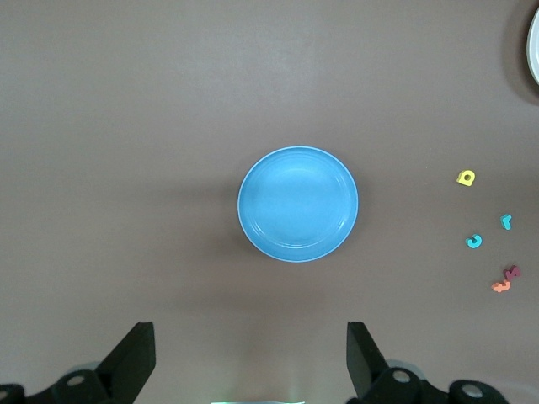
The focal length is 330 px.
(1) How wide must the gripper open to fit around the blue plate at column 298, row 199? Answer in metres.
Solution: 0.198 metres, roughly.
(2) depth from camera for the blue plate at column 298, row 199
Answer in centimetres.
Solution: The blue plate at column 298, row 199 sits about 55.3 centimetres away.
